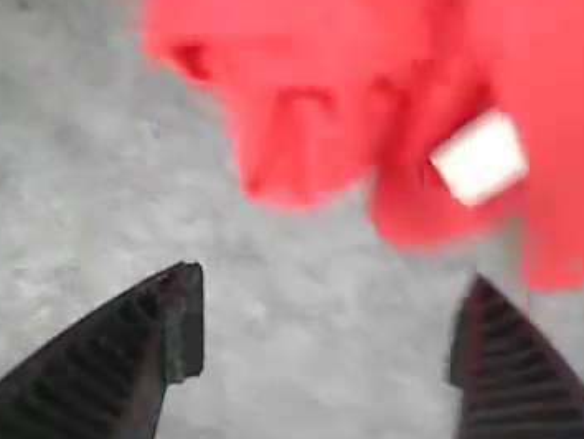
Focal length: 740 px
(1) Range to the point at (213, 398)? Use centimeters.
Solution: 26 cm.
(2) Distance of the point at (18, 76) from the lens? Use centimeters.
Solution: 20 cm.
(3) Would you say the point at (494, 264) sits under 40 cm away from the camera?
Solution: Yes.
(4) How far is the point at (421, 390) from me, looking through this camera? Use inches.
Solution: 10 in.
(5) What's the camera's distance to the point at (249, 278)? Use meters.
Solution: 0.23 m.
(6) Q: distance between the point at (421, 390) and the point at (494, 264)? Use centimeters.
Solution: 5 cm.
